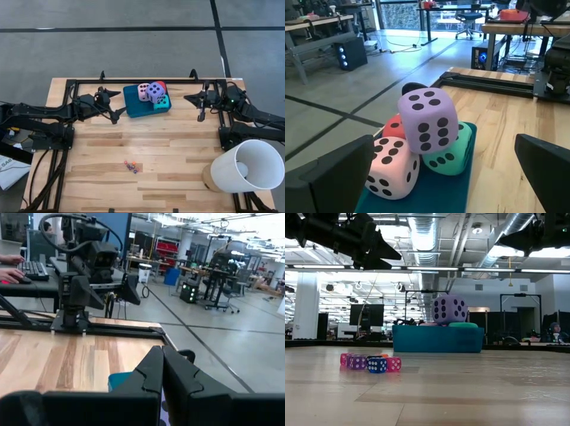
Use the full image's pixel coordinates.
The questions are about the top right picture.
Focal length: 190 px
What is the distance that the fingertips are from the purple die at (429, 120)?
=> About 6.2 inches
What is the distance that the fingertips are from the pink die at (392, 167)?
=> About 8.0 inches
